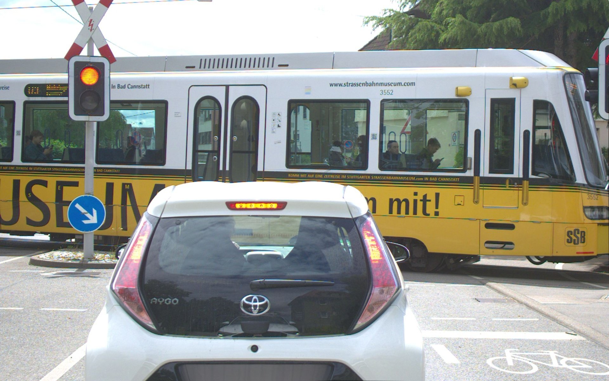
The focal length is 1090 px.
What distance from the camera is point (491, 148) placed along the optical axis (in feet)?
57.1

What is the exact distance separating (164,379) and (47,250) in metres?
16.2

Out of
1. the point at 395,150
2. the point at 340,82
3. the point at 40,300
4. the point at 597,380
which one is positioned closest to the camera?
the point at 597,380

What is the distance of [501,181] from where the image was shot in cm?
1729

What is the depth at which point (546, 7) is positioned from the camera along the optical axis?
2825cm

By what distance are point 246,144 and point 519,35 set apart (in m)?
9.63

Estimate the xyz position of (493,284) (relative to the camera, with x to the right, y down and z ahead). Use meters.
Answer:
(2.85, 1.45, 16.20)

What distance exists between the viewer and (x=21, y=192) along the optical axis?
20854 millimetres

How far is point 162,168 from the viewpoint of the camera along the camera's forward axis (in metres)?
19.7

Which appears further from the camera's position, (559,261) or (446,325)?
(559,261)

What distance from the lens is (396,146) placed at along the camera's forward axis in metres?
20.6

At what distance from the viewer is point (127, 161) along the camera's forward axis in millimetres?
21913

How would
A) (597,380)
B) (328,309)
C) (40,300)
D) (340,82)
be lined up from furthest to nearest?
(340,82), (40,300), (597,380), (328,309)

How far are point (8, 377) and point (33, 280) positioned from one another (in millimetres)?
7104

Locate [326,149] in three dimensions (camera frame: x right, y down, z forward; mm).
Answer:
(469, -703, 20809)

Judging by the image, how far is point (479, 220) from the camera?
17.4m

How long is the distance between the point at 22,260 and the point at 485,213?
780cm

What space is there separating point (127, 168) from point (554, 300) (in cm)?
908

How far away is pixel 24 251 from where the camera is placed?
67.3 feet

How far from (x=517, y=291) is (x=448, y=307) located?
2.18 metres

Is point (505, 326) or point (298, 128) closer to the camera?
point (505, 326)

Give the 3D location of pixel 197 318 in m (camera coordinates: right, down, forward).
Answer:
(-0.48, 0.60, 5.00)

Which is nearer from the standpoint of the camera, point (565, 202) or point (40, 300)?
point (40, 300)
